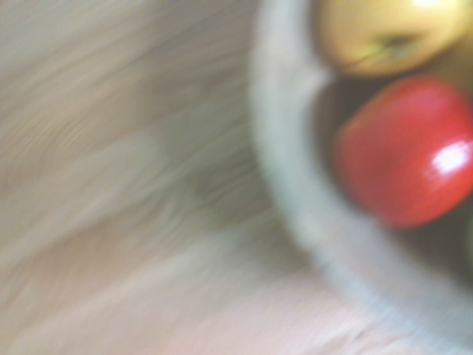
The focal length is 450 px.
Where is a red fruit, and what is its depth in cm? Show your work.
Position in the image: (403, 151)
Edge pixels: (369, 101), (457, 203)
Size in pixels = sqrt((457 - 369)**2 + (203 - 101)**2) = 135 px
Physical size ~ 7.3 cm
Distance = focal length * physical size / size in pixels = 450 * 7.3 / 135 = 24.3 cm
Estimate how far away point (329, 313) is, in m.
0.327
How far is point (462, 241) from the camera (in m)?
0.266
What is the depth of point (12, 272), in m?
0.374
